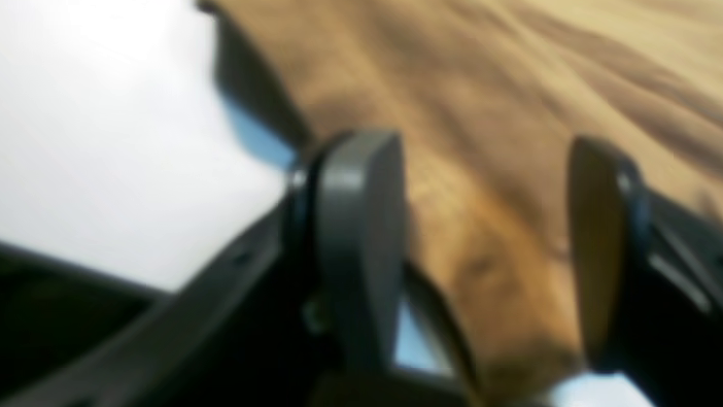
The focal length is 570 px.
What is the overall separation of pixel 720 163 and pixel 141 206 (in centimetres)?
14.2

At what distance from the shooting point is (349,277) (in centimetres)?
8.3

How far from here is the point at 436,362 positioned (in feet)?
0.39

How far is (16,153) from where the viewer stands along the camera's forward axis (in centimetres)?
12.5

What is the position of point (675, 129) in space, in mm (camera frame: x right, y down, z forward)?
(85, -20, 140)

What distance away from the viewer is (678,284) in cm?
6.9

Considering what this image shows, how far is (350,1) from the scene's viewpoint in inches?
5.25

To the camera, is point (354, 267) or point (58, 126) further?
point (58, 126)

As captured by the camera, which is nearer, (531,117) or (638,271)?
(638,271)

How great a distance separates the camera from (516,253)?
0.407ft

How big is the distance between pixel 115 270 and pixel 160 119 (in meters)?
0.04

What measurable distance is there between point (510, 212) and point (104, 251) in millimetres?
83

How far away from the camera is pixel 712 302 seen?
63 millimetres

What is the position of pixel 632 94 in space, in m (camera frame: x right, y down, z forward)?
(0.073, -0.030, 0.142)

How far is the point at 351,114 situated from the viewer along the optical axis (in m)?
0.13

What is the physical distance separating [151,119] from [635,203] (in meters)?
0.10

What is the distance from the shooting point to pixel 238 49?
0.14 meters

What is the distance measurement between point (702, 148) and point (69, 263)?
0.15 metres

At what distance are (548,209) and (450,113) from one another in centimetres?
3.3

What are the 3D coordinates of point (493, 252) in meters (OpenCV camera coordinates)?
(0.030, 0.011, 0.123)
